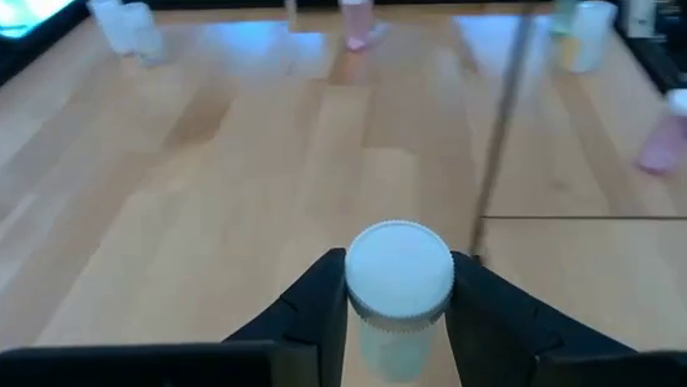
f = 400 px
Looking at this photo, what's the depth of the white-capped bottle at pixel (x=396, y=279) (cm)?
9.4 centimetres

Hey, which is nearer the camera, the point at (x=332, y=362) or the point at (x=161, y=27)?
the point at (x=332, y=362)

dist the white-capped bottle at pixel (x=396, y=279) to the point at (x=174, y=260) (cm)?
23.9 centimetres

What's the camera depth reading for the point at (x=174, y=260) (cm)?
29.2 centimetres

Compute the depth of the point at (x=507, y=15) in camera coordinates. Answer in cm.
51.4 centimetres

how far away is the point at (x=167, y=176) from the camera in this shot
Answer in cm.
35.5 centimetres

